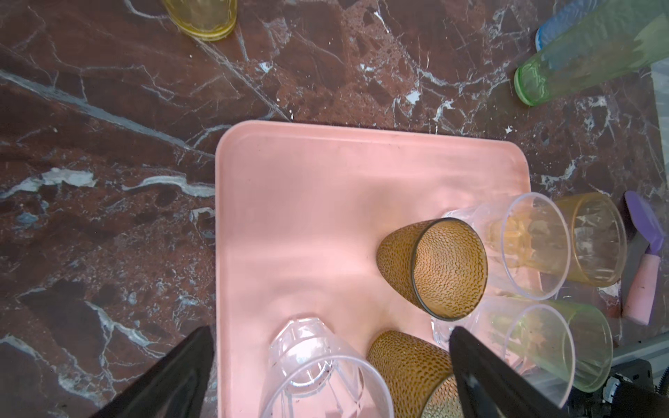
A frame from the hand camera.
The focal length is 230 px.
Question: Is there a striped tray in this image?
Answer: No

